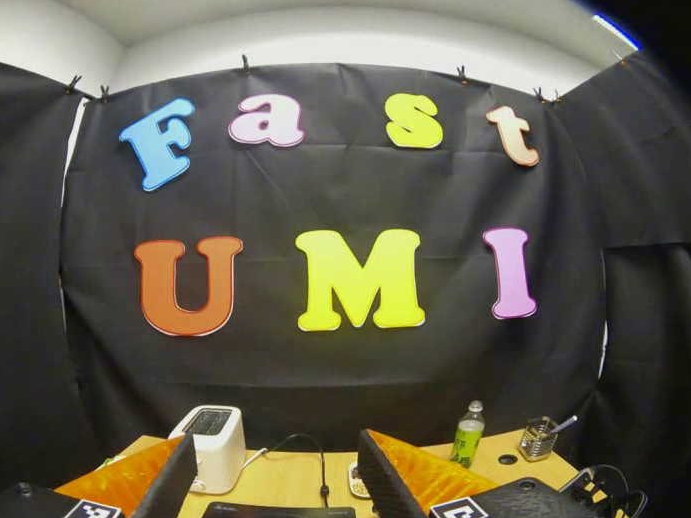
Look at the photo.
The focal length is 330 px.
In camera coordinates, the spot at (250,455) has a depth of 61.7 centimetres.
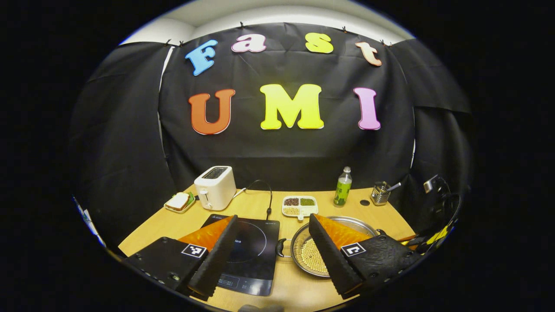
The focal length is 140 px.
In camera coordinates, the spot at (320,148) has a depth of 71.5 centimetres.
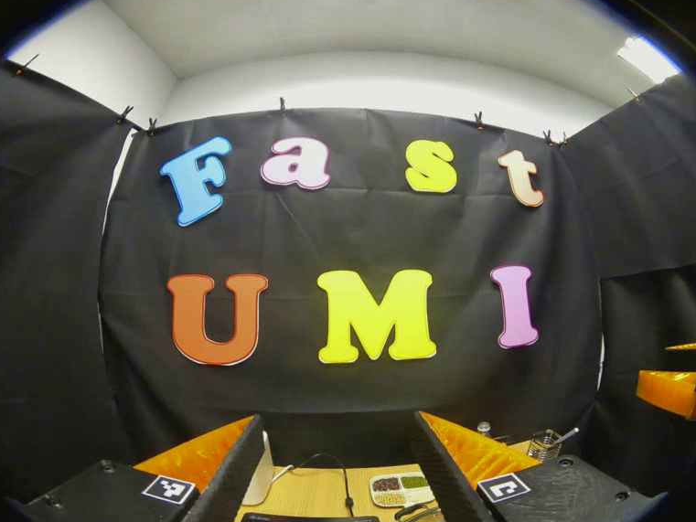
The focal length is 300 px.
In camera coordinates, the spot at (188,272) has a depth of 77.5 centimetres.
